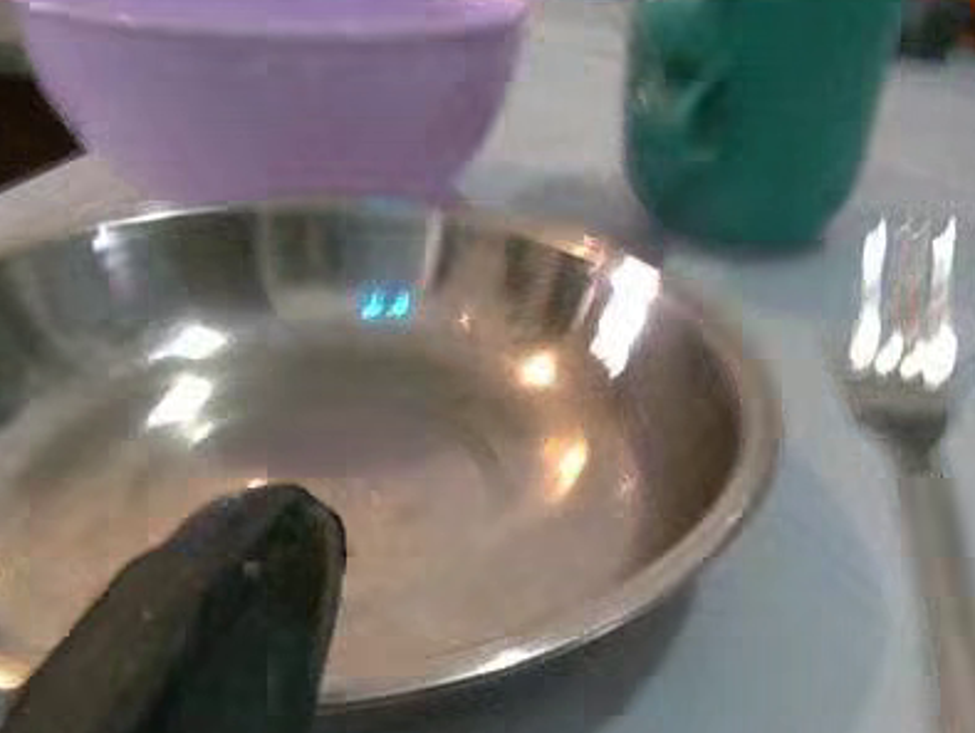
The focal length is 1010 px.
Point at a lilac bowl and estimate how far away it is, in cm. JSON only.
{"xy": [223, 73], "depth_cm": 22.8}
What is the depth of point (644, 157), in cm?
28.8
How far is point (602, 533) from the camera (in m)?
0.181
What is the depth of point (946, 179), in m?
0.392
